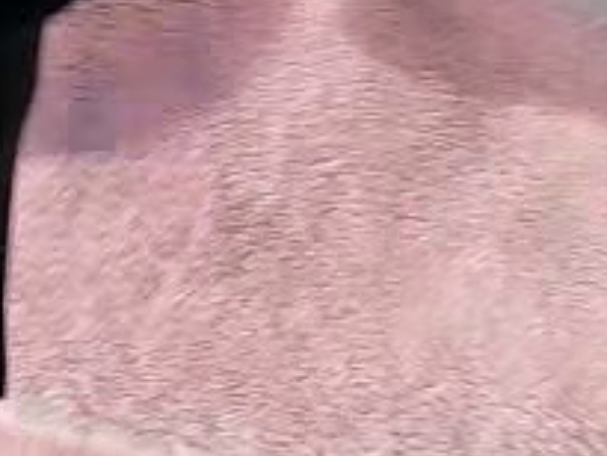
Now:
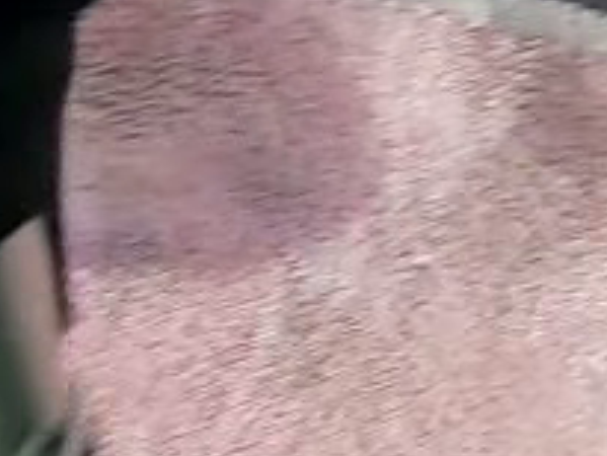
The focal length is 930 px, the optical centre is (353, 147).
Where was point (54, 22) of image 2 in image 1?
on the gripper
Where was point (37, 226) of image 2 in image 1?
on the gripper
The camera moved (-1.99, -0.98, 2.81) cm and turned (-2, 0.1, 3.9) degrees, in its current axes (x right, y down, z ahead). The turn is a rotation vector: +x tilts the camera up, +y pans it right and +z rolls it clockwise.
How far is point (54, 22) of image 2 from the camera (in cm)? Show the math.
Match in image 1: it moves with the camera, so can't triangulate
Depth ~ 7.2 cm
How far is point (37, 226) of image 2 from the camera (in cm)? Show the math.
Match in image 1: it moves with the camera, so can't triangulate
Depth ~ 8.4 cm
